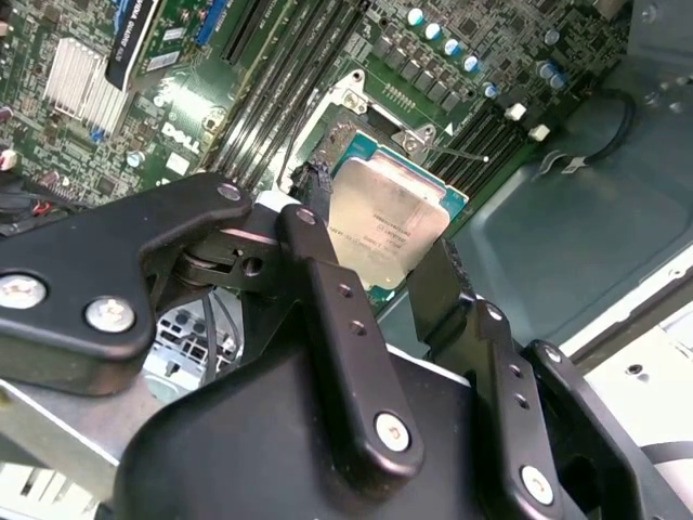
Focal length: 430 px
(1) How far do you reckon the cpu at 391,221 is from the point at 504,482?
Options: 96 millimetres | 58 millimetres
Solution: 96 millimetres
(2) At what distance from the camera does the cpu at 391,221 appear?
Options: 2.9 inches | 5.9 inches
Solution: 5.9 inches
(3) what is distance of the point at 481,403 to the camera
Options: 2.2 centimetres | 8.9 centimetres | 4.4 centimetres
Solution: 8.9 centimetres
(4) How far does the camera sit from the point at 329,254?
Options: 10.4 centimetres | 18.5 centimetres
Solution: 10.4 centimetres
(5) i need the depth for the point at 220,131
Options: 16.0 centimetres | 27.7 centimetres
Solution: 27.7 centimetres
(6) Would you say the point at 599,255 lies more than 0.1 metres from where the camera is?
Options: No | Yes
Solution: Yes
